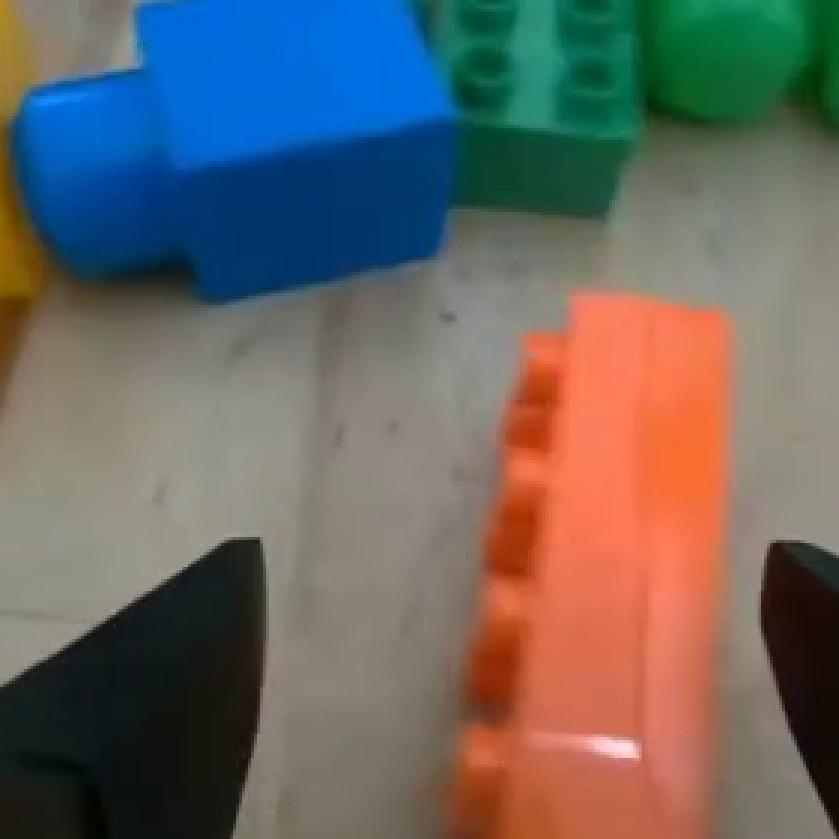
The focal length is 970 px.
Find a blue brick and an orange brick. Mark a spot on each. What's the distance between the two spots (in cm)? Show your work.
Blue brick: at (267, 129), depth ≈ 12.7 cm
Orange brick: at (607, 592), depth ≈ 10.7 cm
Difference in the image plane ≈ 7.0 cm
Depth difference = 12.7 - 10.7 = 2.0 cm
Straight-line distance = sqrt(difference in the image plane^2 + depth difference^2) = sqrt(7.0^2 + 2.0^2) = 7.3 cm
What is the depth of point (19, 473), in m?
0.135
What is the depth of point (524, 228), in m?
0.159
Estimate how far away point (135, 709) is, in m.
0.068
